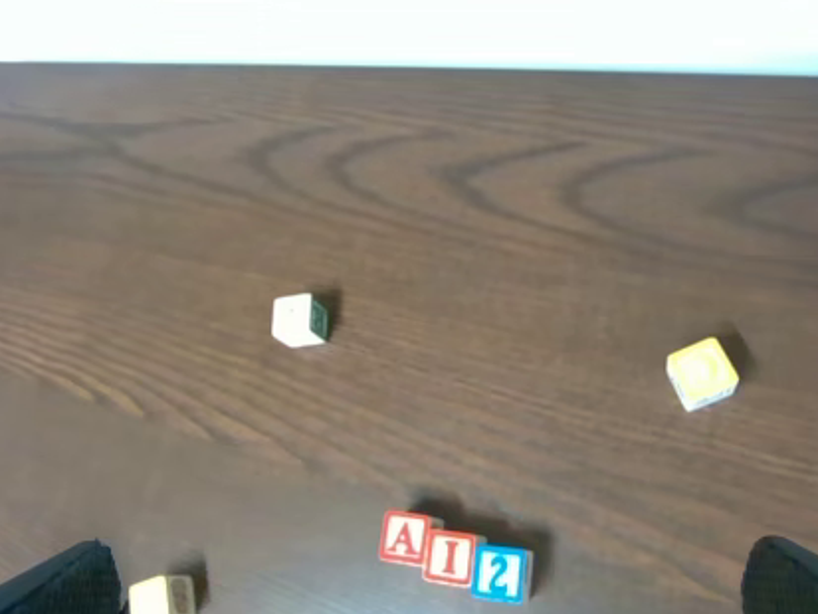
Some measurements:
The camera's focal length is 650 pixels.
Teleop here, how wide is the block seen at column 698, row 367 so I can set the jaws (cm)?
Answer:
Approximately 3.4 cm.
